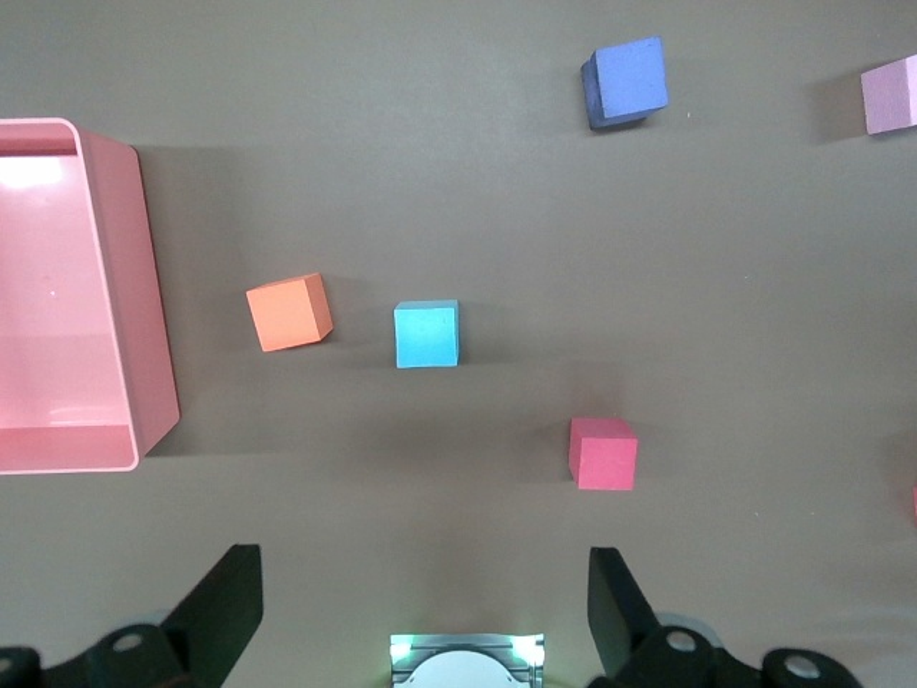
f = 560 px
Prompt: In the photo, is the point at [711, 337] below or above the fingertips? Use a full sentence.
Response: In the photo, the point at [711, 337] is above the fingertips.

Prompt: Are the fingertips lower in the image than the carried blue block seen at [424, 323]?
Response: Yes.

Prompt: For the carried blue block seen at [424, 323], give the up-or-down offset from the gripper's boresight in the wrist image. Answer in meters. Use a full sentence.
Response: The up/down move of the end effector in its own frame that lines it up with the carried blue block seen at [424, 323] is 0.055 m up.

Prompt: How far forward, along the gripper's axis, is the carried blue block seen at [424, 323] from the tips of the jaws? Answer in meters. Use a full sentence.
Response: For the fingertips to be even with the carried blue block seen at [424, 323], the arm must advance 0.382 m.

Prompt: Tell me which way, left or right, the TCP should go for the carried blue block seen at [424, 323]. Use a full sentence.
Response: Measured against the claw, the carried blue block seen at [424, 323] lies left.

